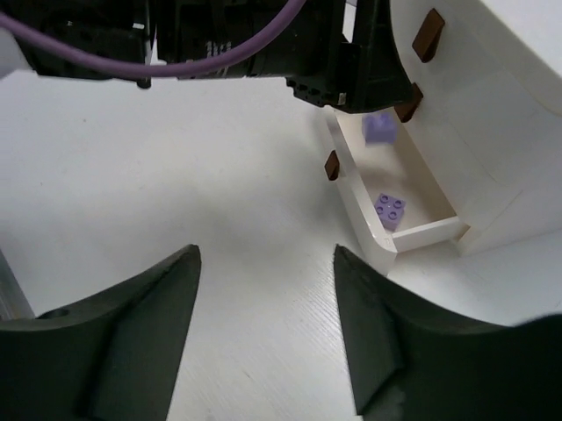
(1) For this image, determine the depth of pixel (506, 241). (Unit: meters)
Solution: 0.376 meters.
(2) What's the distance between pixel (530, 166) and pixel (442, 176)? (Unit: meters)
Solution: 0.104 meters.
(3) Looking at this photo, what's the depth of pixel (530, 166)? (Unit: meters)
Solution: 0.238 meters.
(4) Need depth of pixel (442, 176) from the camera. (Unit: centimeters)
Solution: 34.1 centimeters.
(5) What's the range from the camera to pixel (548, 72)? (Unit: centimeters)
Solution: 18.4 centimeters.
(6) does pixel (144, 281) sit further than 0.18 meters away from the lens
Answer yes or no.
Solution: No.
